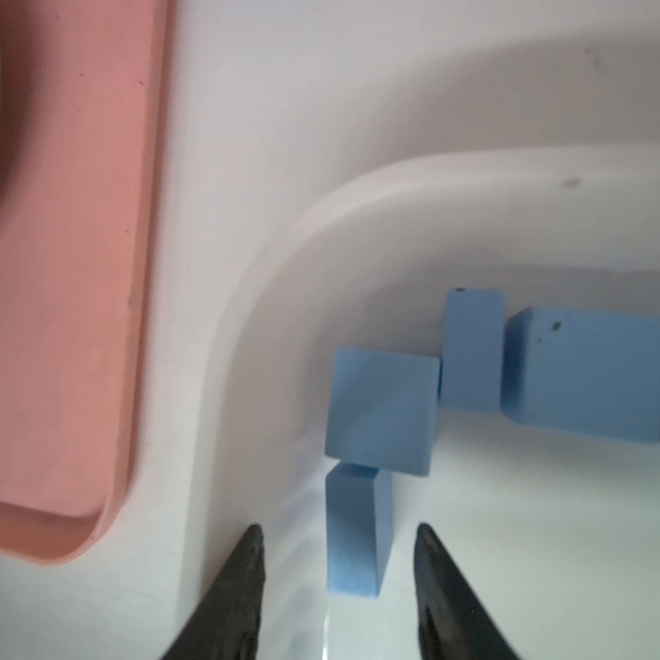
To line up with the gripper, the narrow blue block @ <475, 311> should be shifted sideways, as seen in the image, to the left.
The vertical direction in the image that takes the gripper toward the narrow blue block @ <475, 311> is up.
